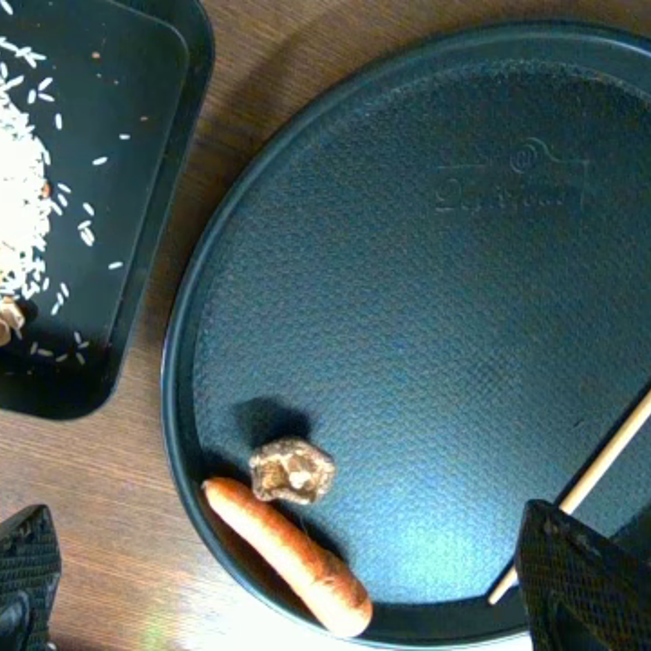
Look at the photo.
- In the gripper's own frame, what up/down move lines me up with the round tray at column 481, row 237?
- down: 0.021 metres
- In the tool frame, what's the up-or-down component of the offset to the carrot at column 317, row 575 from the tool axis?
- down: 0.197 metres
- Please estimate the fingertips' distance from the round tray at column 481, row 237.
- 0.246 metres
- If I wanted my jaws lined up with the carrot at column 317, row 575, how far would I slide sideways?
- right: 0.014 metres
